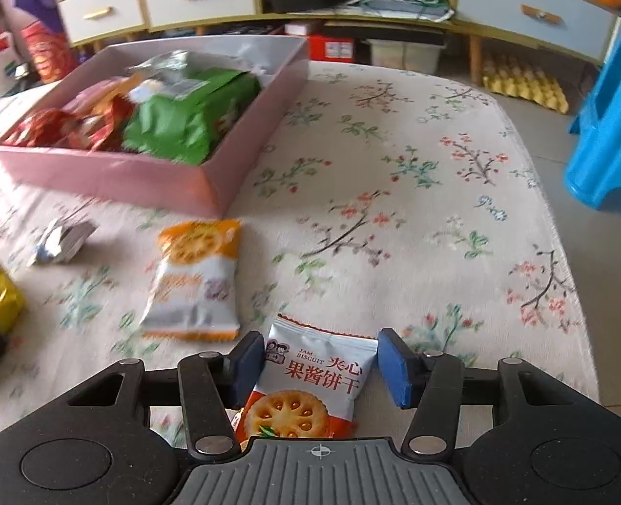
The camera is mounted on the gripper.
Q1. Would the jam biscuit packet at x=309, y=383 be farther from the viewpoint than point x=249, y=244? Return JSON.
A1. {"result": false}

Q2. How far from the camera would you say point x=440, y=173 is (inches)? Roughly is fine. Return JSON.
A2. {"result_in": 9}

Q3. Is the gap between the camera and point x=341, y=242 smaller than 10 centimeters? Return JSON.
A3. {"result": false}

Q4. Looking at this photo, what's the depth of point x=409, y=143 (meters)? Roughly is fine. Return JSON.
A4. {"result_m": 0.25}

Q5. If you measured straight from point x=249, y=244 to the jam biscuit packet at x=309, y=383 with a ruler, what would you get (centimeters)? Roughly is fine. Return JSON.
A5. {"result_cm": 10}

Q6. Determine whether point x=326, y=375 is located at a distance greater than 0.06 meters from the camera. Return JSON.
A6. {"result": true}

